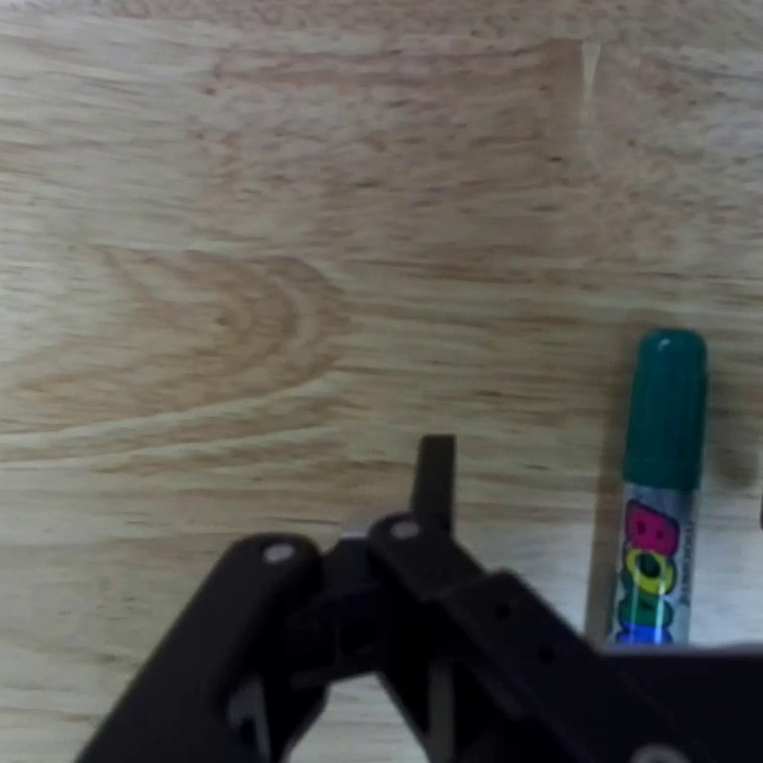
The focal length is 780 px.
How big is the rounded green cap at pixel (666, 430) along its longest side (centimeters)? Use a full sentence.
Taking its longest dimension, the rounded green cap at pixel (666, 430) measures about 3.4 centimeters.

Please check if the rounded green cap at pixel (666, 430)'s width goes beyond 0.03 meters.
No

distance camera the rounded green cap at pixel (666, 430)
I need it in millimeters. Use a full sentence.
The estimated depth of the rounded green cap at pixel (666, 430) from the camera is 161 millimeters.

